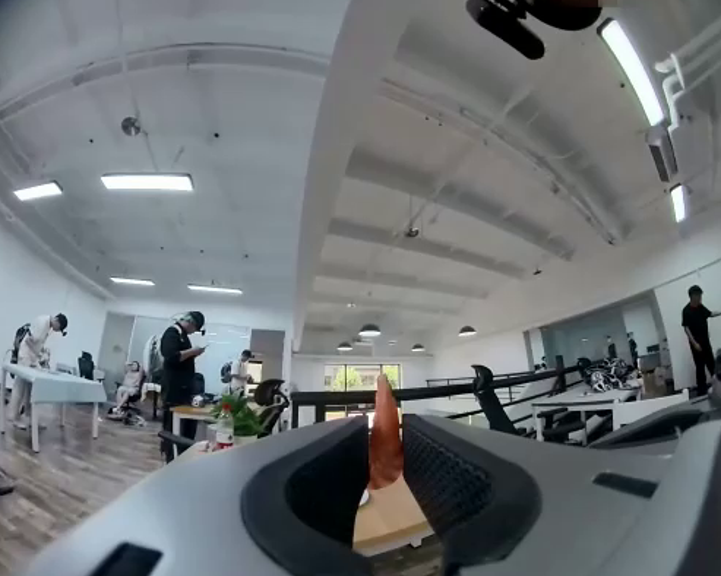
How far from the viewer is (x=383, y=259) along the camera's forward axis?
17.058 ft

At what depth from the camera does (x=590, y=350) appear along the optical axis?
430.3 cm

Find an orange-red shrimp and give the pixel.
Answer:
(383, 436)

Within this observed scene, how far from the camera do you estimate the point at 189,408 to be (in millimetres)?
1660

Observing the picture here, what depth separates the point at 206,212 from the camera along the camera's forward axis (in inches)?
138.79

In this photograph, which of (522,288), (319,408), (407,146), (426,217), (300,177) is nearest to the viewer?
(319,408)

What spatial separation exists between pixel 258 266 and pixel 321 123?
4972 millimetres

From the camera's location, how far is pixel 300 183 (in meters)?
3.151

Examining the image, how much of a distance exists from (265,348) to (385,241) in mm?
4081

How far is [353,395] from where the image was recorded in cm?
125.6

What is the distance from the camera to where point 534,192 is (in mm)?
2867

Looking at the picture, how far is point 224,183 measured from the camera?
9.881ft

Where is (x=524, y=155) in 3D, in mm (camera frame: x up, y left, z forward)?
(1634, -1876, 2033)

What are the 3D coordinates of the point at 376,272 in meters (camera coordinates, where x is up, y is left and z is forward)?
(0.406, -0.413, 5.754)

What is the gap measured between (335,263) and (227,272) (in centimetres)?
289.8

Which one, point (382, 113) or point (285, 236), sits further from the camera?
point (285, 236)

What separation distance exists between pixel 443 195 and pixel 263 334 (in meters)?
5.310

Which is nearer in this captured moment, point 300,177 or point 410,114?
point 410,114
